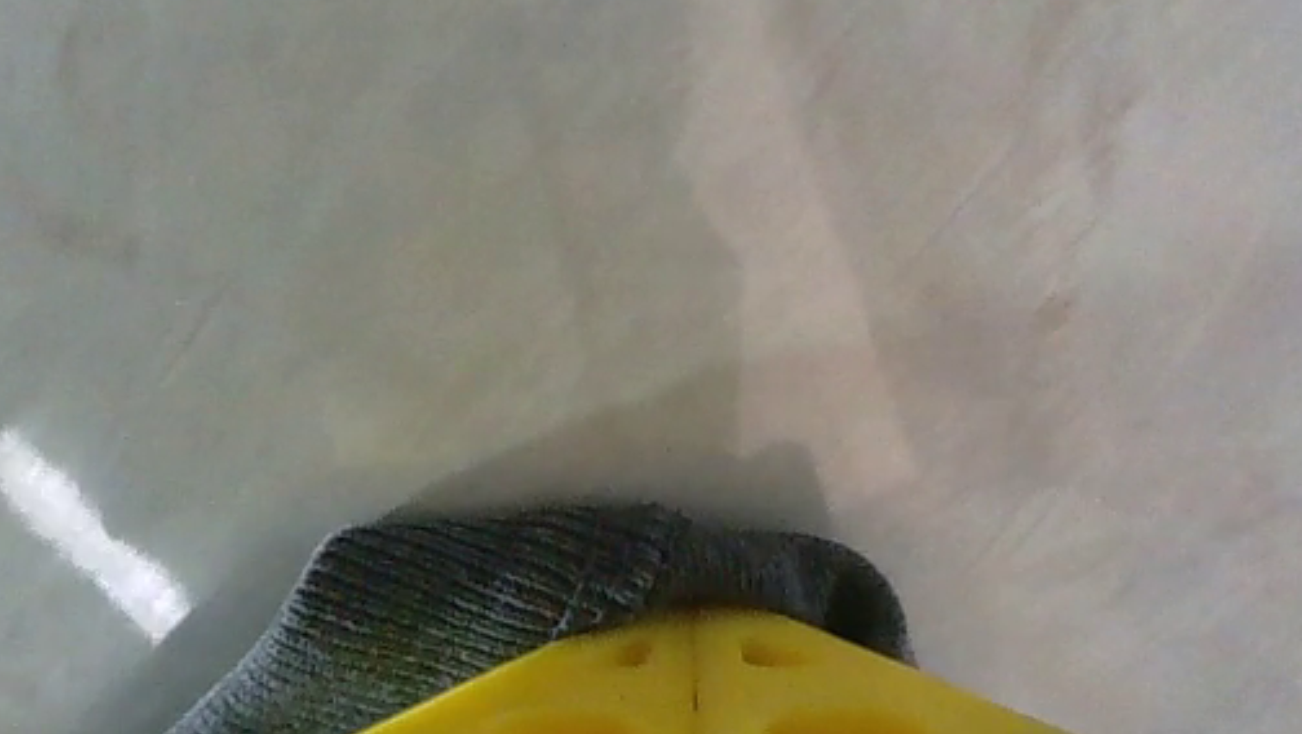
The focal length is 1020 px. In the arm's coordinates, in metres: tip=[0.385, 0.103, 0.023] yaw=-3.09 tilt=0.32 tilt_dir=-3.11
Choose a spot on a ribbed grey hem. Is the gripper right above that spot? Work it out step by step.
Ribbed grey hem: pixel (523, 593)
Going straight down, the gripper lands at: (678, 616)
Error right in the image ≈ -0.015 m
Error up in the image ≈ 0.013 m
Image right, in the arm's axes = (cos(yaw), sin(yaw)) = (cos(-3.09), sin(-3.09)) = (-0.999, -0.052)
Image up, in the arm's axes = (-sin(yaw), cos(yaw)) = (0.052, -0.999)
Move = error right * image right + error up * image up = -0.015 * (-0.999, -0.052) + 0.013 * (0.052, -0.999) = (0.016, -0.012) m
Goal = tip + move = (0.385, 0.103) + (0.016, -0.012) = (0.401, 0.091) m
Distance to move = sqrt(0.016^2 + (-0.012)^2) = 0.02000 m
Lined up (within 0.02 m)? 0.02000 >= 0.02, so no
